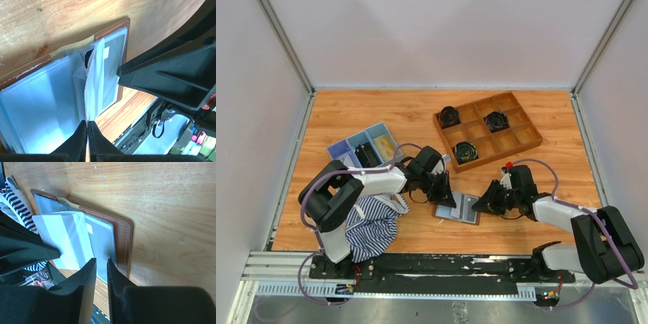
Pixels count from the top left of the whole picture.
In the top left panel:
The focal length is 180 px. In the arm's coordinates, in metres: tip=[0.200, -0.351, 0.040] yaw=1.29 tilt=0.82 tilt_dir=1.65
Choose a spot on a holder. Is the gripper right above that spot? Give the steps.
Holder: at (35, 106)
Spot straight below the gripper: (77, 114)
Gap right in the image ≈ -0.035 m
Gap up in the image ≈ 0.024 m
Image right, in the arm's axes = (cos(yaw), sin(yaw)) = (cos(1.29), sin(1.29)) = (0.277, 0.961)
Image up, in the arm's axes = (-sin(yaw), cos(yaw)) = (-0.961, 0.277)
Move = gap right × image right + gap up × image up = -0.035 × (0.277, 0.961) + 0.024 × (-0.961, 0.277) = (-0.033, -0.027) m
New position = tip + move = (0.200, -0.351) + (-0.033, -0.027) = (0.167, -0.378) m
Distance to move = √((-0.033)² + (-0.027)²) = 0.043 m
Lined up (within 0.02 m)? 0.043 ≥ 0.02, so no
